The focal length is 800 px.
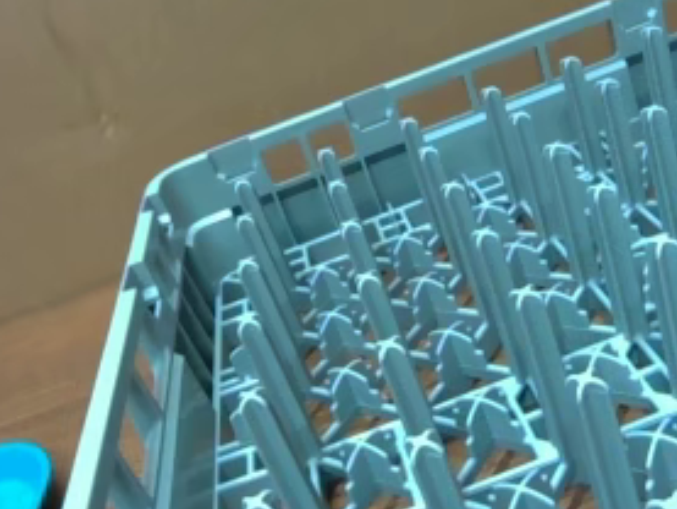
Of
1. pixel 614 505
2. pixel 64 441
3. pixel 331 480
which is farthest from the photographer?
pixel 64 441

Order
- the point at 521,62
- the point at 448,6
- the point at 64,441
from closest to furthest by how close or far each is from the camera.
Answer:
1. the point at 64,441
2. the point at 521,62
3. the point at 448,6

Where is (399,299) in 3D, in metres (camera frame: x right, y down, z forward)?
(0.037, 0.026, 0.471)

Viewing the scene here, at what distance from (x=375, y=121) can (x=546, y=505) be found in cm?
29.4

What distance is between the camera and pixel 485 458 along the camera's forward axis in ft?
1.134

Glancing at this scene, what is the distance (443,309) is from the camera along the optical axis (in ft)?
1.424

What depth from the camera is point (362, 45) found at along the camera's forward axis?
584 mm

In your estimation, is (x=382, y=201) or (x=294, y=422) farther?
(x=382, y=201)

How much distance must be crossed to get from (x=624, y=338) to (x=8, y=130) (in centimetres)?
45.6

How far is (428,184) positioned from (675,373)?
0.688ft

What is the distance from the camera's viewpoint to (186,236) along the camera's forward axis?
51.8cm

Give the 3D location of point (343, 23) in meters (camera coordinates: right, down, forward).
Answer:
(0.004, -0.171, 0.575)

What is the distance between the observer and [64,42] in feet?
1.843

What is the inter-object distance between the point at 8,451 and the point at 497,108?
0.348 metres

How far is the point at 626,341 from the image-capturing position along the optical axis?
36.5 centimetres

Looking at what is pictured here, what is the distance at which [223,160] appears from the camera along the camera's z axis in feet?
1.692

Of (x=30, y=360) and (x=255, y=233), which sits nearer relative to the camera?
(x=255, y=233)

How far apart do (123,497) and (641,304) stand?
0.773ft

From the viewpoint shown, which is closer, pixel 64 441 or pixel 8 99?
pixel 64 441

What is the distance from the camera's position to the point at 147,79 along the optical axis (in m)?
0.580

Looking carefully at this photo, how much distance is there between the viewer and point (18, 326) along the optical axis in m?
0.637

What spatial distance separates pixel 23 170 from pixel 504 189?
35.9 cm

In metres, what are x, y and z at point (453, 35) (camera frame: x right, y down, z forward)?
(0.088, -0.166, 0.587)
